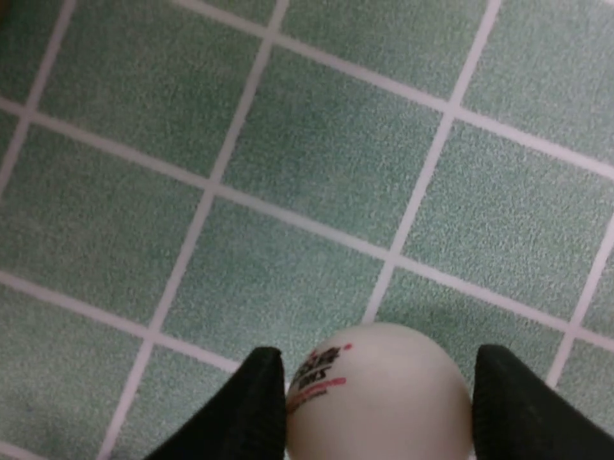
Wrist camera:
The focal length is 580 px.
What distance separates the point at (577, 161) from the camera in centimeters? Roughly is fine. ~14 cm.
i need the depth for the point at (508, 114)
In centimeters, please. Roughly is fine. ~14 cm.
Checking: how far is the point at (323, 133) from my camera right now in centimeters? Roughly is fine. ~14 cm.
From where this photo was taken, how far away is the point at (457, 163) in centimeters? Roughly is fine. ~14 cm.
From where this photo was taken, how far away is the point at (112, 432) in centimeters? Roughly is fine. ~15 cm.
